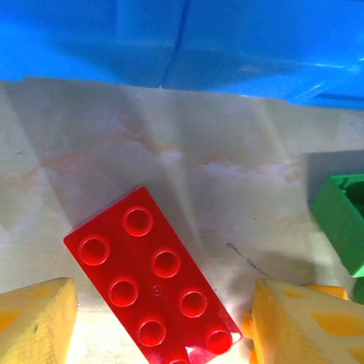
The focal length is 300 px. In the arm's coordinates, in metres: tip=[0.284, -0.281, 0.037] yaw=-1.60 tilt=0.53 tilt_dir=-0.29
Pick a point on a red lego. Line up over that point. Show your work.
Red lego: at (157, 277)
Spot straight below the gripper: (163, 274)
Offset right in the image: about -0.003 m
Offset up in the image: about -0.001 m
Image right, in the arm's axes = (cos(yaw), sin(yaw)) = (cos(-1.60), sin(-1.60)) = (-0.029, -1.000)
Image up, in the arm's axes = (-sin(yaw), cos(yaw)) = (1.000, -0.029)
Move = offset right * image right + offset up * image up = -0.003 * (-0.029, -1.000) + (-0.001) * (1.000, -0.029) = (-0.001, 0.003) m
New position = tip + move = (0.284, -0.281) + (-0.001, 0.003) = (0.283, -0.278) m
Distance to move = sqrt((-0.001)^2 + 0.003^2) = 0.003 m
Lined up before the move (within 0.02 m)? 0.003 < 0.02, so yes
